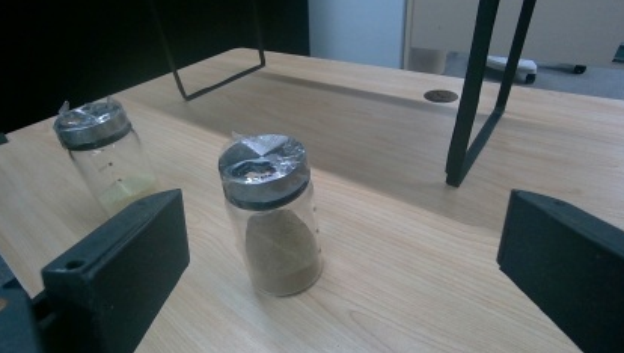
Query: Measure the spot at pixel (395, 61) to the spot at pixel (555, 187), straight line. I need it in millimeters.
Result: 1588 millimeters
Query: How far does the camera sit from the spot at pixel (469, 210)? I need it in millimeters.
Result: 308 millimeters
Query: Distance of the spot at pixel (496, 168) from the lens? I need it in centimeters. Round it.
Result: 36 centimeters
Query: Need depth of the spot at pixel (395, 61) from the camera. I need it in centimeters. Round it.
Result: 176 centimeters
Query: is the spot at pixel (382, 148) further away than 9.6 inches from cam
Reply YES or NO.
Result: YES
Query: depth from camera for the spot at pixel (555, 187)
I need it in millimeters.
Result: 316 millimeters
